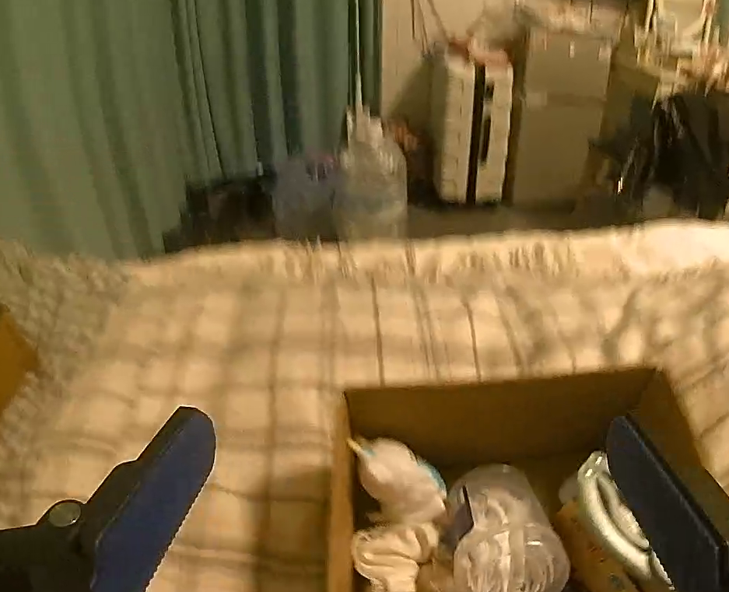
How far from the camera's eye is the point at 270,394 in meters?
0.383

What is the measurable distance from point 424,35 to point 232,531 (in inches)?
82.62

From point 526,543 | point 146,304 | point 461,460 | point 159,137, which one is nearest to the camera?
point 526,543

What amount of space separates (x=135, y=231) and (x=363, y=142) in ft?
2.782

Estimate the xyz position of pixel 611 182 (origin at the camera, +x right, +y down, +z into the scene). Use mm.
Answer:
(772, -356, 1336)

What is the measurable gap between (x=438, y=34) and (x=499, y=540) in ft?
6.908

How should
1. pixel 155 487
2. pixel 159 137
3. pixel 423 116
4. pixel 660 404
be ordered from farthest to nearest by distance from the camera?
pixel 423 116 → pixel 159 137 → pixel 660 404 → pixel 155 487

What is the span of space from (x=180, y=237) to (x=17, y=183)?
100.1 centimetres

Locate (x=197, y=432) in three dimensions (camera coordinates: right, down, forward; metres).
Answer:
(-0.039, 0.032, 0.104)

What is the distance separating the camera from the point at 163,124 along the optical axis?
175.1cm

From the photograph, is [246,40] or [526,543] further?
[246,40]

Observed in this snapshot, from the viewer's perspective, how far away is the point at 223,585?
25.2 cm

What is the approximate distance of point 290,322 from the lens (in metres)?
0.451

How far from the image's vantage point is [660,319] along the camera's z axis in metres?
0.413

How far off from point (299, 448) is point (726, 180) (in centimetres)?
138.2

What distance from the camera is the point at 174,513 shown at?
0.293 ft

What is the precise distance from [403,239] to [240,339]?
139.8 cm

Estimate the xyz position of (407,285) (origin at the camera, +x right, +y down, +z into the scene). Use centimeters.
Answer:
(4.5, -1.1, 51.0)

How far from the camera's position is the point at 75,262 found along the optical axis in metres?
0.548

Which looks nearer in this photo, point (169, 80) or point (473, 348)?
point (473, 348)

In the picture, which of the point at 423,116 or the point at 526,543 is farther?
the point at 423,116

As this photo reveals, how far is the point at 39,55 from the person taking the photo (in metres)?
0.837

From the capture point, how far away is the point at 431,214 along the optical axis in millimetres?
1932
